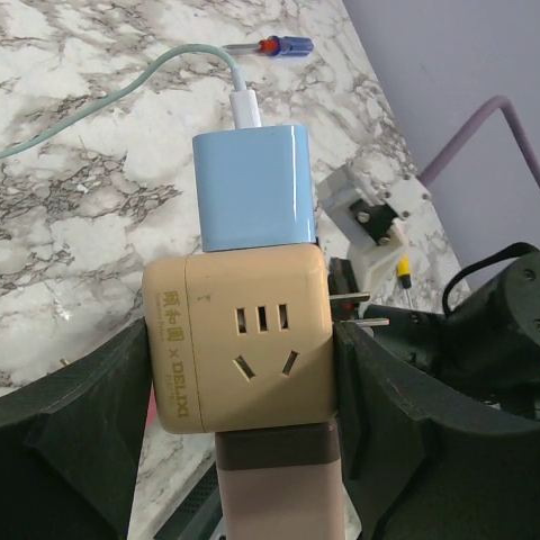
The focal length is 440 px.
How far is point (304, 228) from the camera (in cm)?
14.8
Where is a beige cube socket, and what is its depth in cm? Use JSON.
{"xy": [240, 320], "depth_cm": 13.3}
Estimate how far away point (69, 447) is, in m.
0.080
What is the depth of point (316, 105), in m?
0.618
